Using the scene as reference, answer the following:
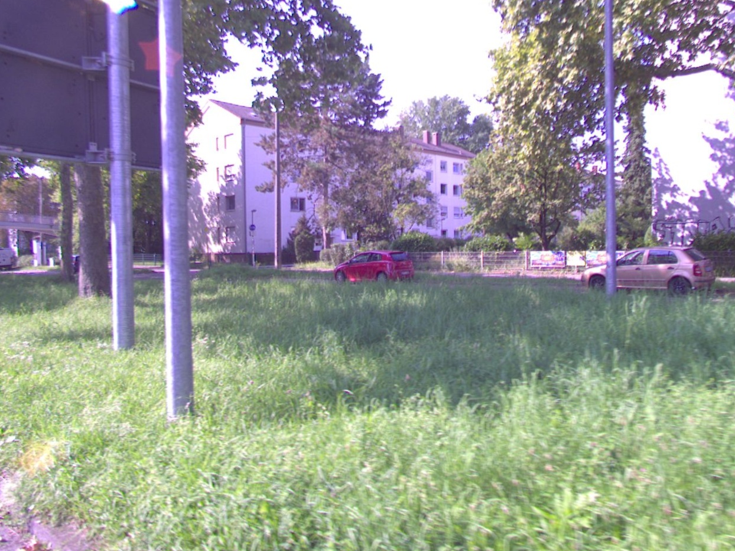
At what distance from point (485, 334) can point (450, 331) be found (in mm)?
455

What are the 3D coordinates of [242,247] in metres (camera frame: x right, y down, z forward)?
(-11.02, -2.42, 53.21)

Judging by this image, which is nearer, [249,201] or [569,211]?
[569,211]

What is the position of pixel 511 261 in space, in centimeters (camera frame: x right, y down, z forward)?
(732, -67, 2941)

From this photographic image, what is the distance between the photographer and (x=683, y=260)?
16.3 meters

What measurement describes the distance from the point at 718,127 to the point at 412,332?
2596 cm

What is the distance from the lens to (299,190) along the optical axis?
46688 millimetres

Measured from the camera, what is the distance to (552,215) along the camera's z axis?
28875mm

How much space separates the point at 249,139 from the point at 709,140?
1514 inches

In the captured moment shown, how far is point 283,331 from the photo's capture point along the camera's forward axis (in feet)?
24.7

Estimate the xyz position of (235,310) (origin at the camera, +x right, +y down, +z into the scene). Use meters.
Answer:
(-2.31, 0.59, 10.62)

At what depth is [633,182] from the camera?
47.1 metres

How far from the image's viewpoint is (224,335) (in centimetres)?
778

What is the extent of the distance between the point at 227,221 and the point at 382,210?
68.4 ft

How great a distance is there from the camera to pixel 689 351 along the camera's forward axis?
192 inches

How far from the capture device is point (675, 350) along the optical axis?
517 cm

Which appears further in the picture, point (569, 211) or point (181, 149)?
point (569, 211)

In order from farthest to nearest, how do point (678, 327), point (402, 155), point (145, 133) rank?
point (402, 155) → point (145, 133) → point (678, 327)

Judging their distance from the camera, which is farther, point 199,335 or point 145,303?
point 145,303

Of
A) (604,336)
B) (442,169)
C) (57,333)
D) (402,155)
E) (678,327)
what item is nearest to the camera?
(678,327)

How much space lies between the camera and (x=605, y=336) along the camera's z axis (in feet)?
18.6

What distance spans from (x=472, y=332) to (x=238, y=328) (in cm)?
338

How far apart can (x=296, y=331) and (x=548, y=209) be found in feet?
67.4
